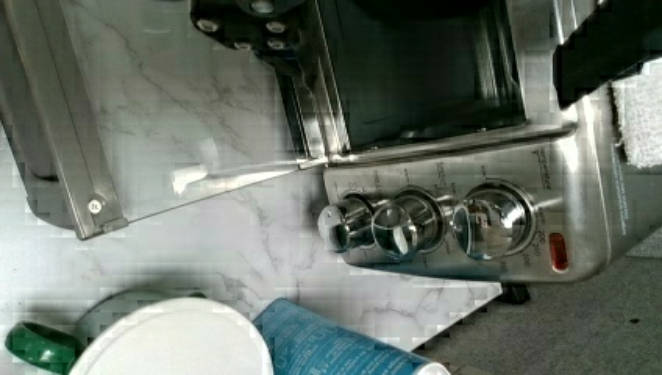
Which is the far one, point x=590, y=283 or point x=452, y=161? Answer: point x=590, y=283
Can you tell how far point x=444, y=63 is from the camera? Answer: 17.3 inches
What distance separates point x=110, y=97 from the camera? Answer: 12.1 inches
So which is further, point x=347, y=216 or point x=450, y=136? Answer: point x=347, y=216
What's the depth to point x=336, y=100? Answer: 13.5 inches
